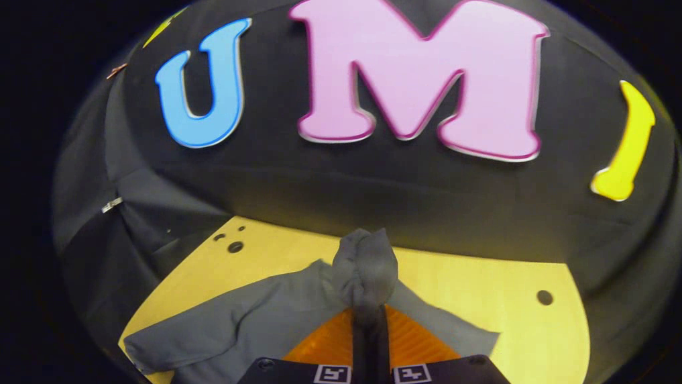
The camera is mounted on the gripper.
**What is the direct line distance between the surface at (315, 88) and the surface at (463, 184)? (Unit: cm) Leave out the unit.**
29.3

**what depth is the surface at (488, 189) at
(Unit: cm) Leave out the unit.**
30.7

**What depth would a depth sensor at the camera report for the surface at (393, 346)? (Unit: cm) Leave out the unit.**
7.5

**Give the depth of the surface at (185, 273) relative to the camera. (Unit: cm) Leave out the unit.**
49.8

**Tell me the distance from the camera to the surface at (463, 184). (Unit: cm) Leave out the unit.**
32.1

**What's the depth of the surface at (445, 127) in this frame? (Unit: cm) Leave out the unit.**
26.2

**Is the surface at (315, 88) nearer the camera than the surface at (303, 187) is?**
yes

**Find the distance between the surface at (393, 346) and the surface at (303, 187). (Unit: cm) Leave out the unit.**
41.3

